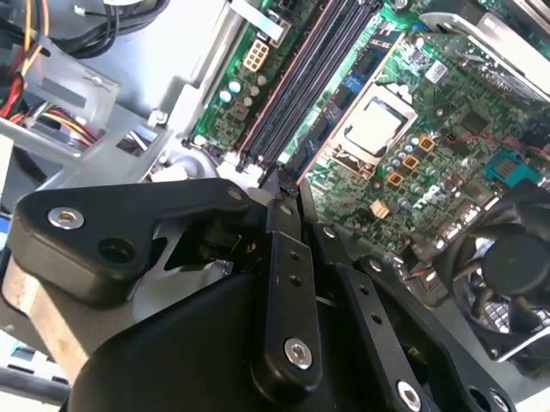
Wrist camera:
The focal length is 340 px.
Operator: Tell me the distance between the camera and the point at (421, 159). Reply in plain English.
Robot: Somewhere near 28.4 centimetres.
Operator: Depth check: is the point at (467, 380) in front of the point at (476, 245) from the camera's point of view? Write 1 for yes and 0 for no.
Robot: 1
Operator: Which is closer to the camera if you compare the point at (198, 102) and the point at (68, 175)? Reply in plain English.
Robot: The point at (68, 175), I think.
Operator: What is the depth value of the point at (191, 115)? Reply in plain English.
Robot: About 26.8 centimetres.
